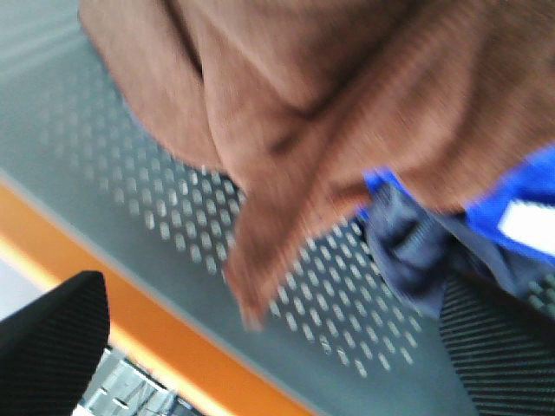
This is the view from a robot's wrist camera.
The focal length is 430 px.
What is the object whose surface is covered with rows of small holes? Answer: It appears to be a perforated basket, such as one used for laundry.
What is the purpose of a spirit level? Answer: A spirit level is used to check whether a surface is perfectly horizontal or vertical.
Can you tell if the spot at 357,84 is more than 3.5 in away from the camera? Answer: yes
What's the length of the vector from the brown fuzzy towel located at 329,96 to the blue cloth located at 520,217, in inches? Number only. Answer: 4.6
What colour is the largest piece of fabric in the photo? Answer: The largest piece of fabric is brown.
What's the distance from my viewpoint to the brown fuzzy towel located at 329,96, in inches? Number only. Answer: 6.7
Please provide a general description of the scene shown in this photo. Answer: The photo looks down into a container with many small holes, in which several pieces of fabric are lying in a loose heap. Dark gripper fingers appear at the left and right edges, and the view is somewhat blurred.
